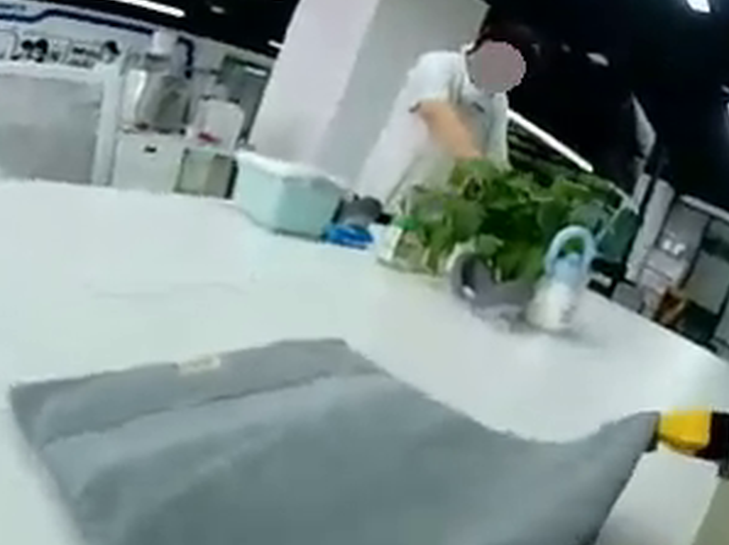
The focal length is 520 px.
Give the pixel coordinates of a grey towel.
<297, 480>
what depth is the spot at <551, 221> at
0.93 m
